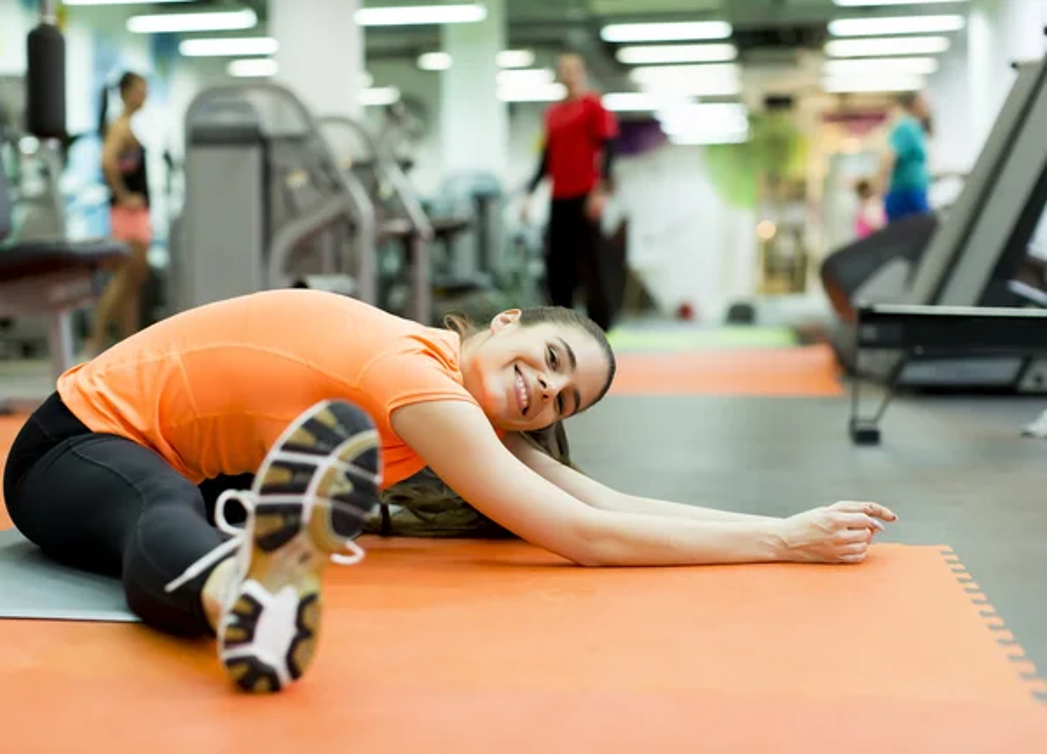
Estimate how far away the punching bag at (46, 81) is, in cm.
390.0
